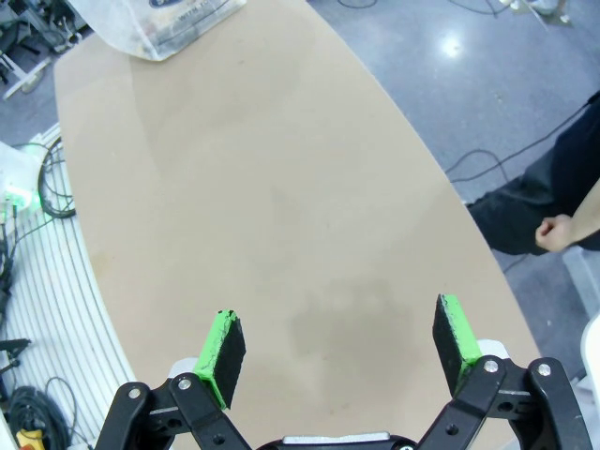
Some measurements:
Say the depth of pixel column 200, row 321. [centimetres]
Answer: 40.3 centimetres
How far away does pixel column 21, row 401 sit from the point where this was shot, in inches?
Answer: 19.5 inches
